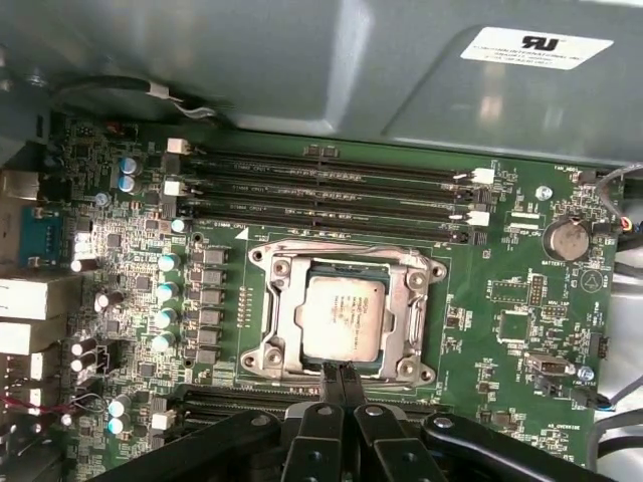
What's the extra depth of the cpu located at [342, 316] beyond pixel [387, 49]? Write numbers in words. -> Ten centimetres
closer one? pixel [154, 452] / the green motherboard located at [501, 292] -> Pixel [154, 452]
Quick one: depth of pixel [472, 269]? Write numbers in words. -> Twenty-one centimetres
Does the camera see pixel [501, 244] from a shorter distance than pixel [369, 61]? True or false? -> False
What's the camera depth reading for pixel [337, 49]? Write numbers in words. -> Eleven centimetres
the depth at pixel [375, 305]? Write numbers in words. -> Twenty centimetres
